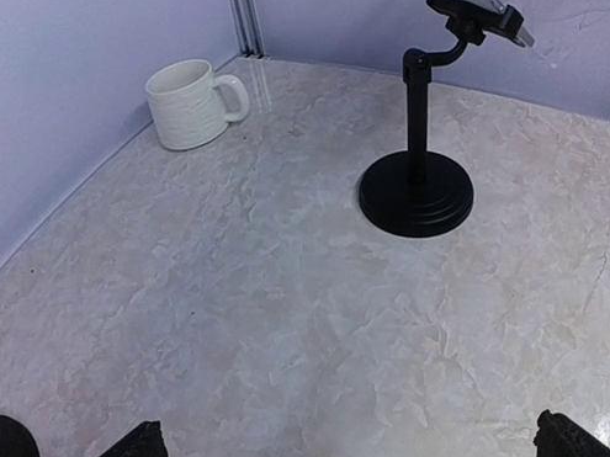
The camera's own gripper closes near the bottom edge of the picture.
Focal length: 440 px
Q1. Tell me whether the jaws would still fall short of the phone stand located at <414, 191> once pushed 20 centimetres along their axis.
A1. yes

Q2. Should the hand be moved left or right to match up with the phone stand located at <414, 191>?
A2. Easy: right.

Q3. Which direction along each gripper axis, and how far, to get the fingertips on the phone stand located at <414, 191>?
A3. Shift 6.5 centimetres to the right, 5.8 centimetres down and 32.1 centimetres forward.

